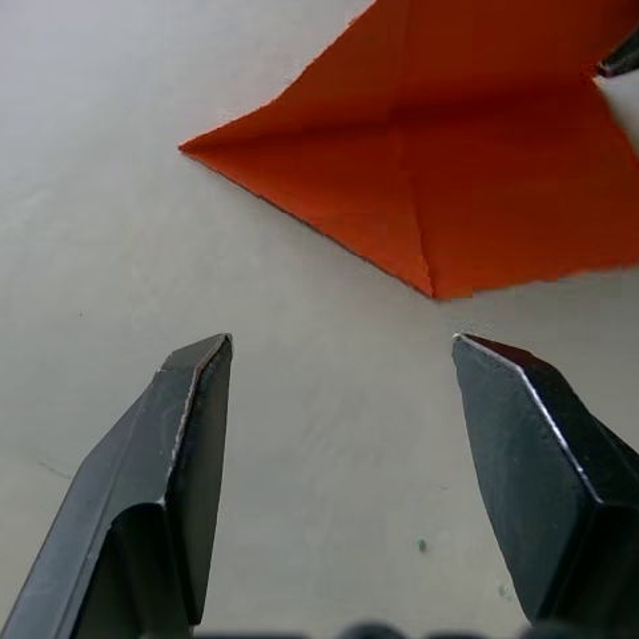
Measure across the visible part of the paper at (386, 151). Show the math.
Physical size ≈ 14.5 cm
Endpoints: (217, 170), (618, 127)
Size in the image = √((618 − 217)² + (170 − 127)²) = 403 px
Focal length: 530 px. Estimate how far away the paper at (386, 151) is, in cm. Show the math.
Depth = focal length × physical size ÷ size in the image = 530 × 14.5 ÷ 403 = 19.1 cm
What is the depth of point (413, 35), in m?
0.15
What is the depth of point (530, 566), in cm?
6.9
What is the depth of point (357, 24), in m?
0.15
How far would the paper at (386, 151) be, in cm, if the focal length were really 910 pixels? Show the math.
Depth = focal length × physical size ÷ size in the image = 910 × 14.5 ÷ 403 = 32.7 cm
